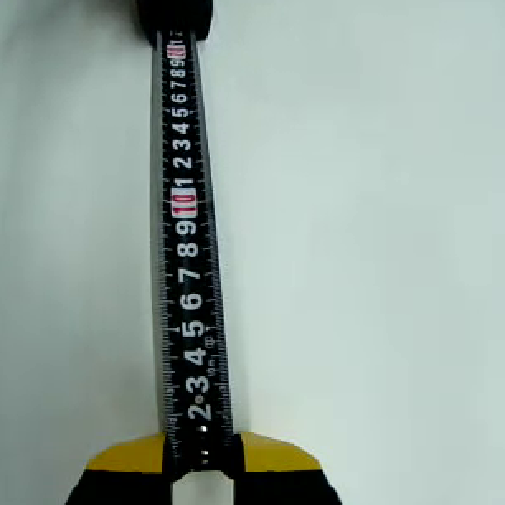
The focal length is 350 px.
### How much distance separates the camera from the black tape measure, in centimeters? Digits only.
11.9

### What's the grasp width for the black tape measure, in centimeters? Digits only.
2.3

